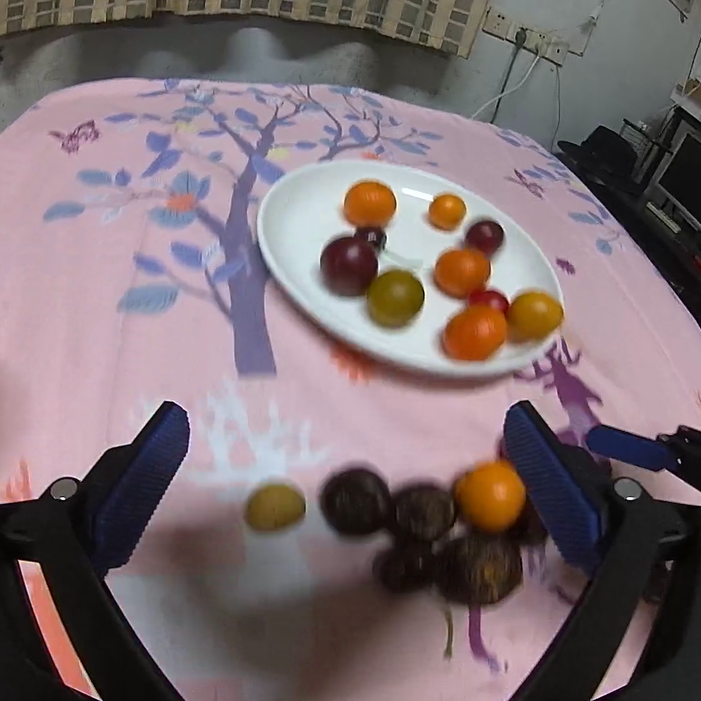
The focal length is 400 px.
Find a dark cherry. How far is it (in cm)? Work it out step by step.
Location: (349, 261)
Opposite edges: (349, 236), (349, 296)
Size in pixels = 296 - 236 = 60 px
True size: about 4.0 cm
Depth = focal length * true size / size in pixels = 400 * 4.0 / 60 = 26.7 cm
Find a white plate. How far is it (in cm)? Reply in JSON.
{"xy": [302, 211], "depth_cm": 32.9}
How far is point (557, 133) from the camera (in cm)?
118.1
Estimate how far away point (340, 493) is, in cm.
17.0
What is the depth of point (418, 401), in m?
0.235
